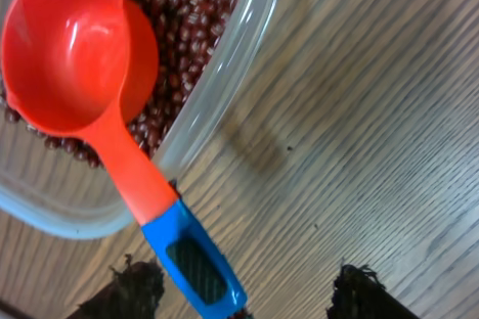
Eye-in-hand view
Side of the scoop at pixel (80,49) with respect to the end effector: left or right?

Left, judging by the image.

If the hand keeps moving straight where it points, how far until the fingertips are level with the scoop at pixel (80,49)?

85 millimetres along the approach axis.

